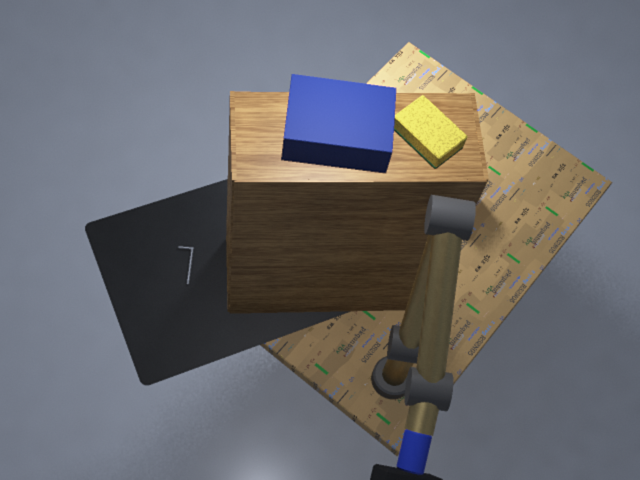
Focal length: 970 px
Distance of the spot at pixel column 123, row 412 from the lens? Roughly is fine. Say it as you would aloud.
Eight feet.
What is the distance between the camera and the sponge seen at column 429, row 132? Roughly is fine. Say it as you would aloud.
Five feet.
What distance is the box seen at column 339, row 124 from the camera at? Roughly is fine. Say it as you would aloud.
Five feet.
